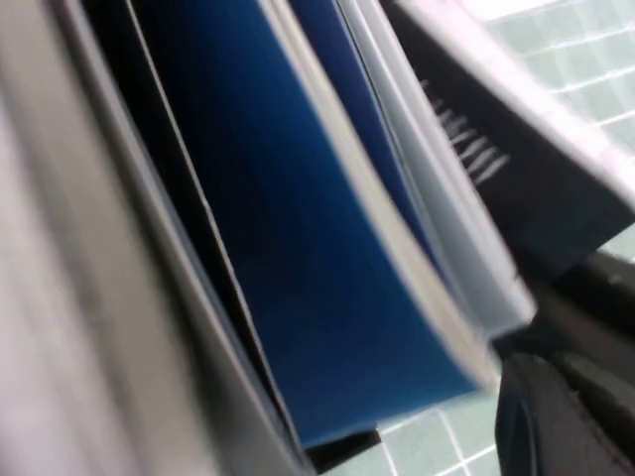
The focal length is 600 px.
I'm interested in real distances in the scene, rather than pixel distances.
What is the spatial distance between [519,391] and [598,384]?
0.012 m

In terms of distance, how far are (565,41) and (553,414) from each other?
60.5cm

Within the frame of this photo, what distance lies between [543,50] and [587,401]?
57.5cm

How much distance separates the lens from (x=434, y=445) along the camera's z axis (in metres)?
0.430

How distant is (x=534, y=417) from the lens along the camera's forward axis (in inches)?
3.59

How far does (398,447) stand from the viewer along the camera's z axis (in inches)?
16.66

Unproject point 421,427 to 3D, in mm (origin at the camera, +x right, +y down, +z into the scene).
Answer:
(72, 131, 431)

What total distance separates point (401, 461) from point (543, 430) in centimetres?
35.7

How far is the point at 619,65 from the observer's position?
614 mm

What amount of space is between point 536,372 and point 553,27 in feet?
1.949

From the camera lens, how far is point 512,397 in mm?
108

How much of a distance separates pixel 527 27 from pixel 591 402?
23.01 inches

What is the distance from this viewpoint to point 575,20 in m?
0.621

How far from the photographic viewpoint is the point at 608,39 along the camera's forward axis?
2.048 feet

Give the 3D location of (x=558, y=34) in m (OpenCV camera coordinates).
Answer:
(0.238, -0.210, 0.609)

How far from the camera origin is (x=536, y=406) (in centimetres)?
9.3

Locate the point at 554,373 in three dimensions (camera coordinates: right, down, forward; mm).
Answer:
(39, 22, 102)

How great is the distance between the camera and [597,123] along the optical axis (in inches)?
22.77
